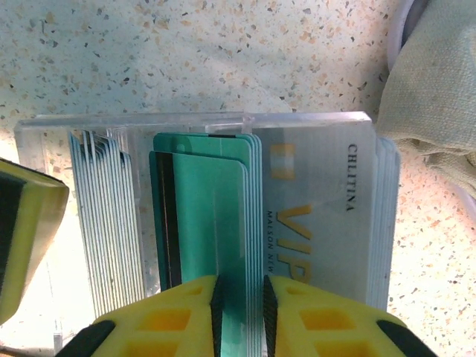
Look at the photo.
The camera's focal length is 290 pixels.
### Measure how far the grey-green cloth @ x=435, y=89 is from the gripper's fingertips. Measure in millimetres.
99

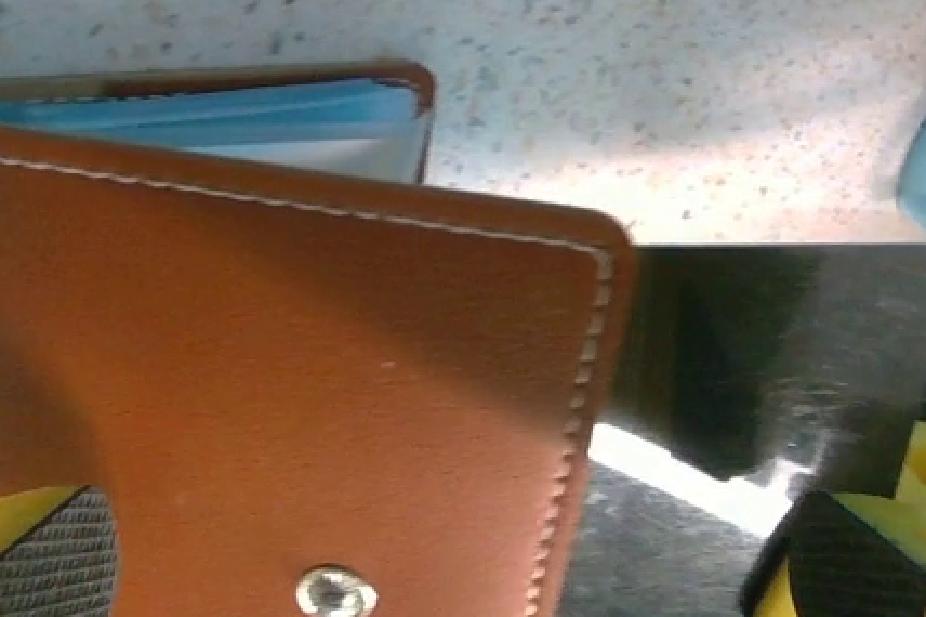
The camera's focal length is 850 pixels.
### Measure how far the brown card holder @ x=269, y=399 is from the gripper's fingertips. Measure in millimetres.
25

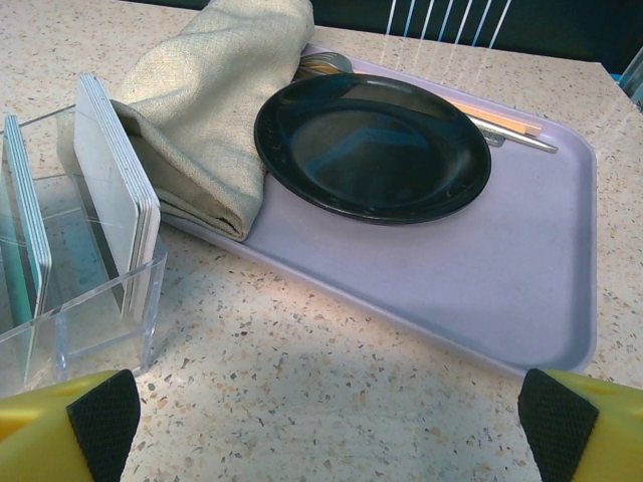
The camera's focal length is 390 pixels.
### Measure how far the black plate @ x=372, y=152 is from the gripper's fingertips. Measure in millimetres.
193

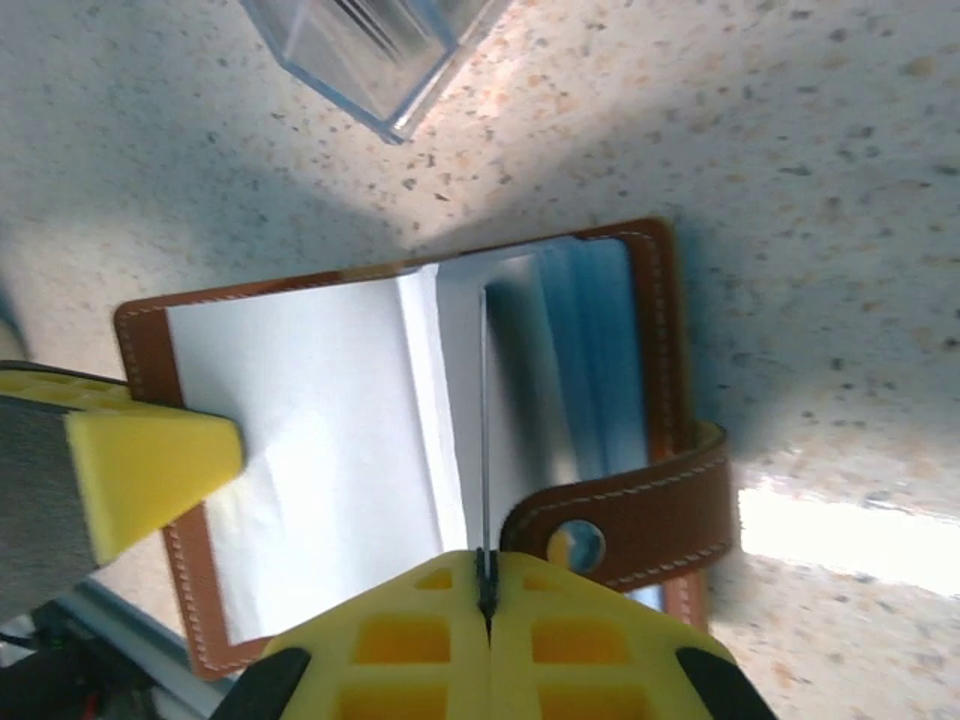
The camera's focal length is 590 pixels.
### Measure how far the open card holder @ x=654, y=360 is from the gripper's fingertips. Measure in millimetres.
53

